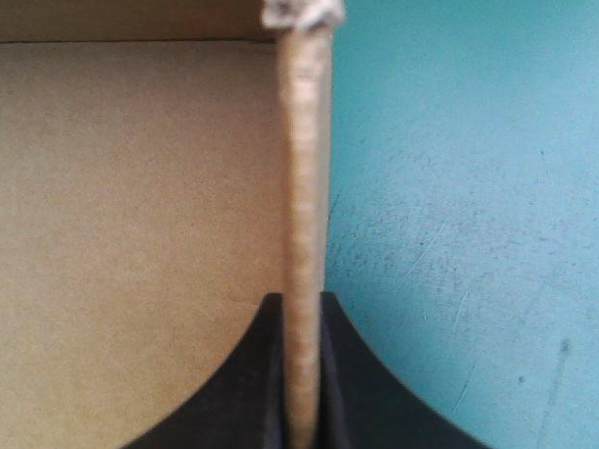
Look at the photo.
Measured from the camera, pixel column 540, row 43 is 15.9 in away.
Pixel column 348, row 287 sits 15.6 in from the camera.
Relative to the camera, pixel column 538, row 120 sits at a depth of 15.3 in.
The distance from the camera to pixel column 431, row 158 comes out to 15.9 in.
Pixel column 527, row 25 is at a depth of 16.1 in.
